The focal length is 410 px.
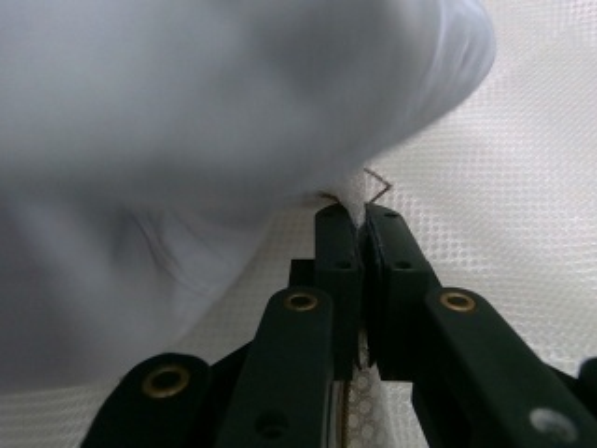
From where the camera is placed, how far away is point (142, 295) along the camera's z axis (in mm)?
166

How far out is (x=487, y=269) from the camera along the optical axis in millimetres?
168

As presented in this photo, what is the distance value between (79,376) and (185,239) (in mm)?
64

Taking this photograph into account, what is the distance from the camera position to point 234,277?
0.170m

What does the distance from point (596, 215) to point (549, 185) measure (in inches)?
0.94

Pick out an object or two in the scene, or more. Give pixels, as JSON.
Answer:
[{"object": "cream mesh", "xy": [577, 232]}]

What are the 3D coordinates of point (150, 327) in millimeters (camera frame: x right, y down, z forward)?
(-59, 41, 165)

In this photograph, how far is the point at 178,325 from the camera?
167 mm

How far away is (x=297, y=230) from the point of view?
0.558ft

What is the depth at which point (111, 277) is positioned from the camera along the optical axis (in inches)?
6.50

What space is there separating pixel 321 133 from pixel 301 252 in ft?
0.181

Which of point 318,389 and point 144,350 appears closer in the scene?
point 318,389

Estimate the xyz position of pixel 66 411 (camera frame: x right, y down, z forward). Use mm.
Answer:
(-84, 68, 150)

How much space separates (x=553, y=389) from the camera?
50 millimetres

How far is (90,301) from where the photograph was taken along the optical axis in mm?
162

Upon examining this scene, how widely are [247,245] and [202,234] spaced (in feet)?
0.061
